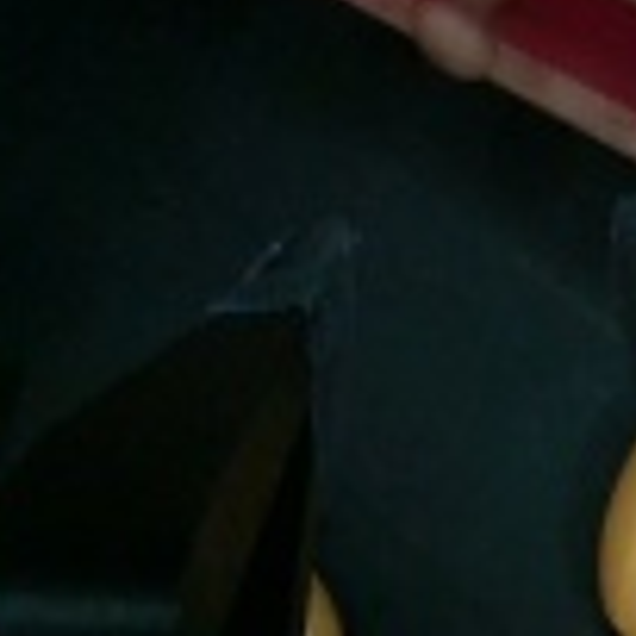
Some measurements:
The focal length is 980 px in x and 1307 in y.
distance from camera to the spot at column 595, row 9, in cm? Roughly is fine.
Roughly 24 centimeters.
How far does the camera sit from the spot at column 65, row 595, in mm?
76 millimeters from the camera.
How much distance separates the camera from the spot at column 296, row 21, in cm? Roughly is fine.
It's about 35 centimeters away.
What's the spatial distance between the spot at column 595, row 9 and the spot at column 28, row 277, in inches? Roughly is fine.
Close to 9 inches.
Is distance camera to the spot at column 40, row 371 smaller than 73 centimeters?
yep
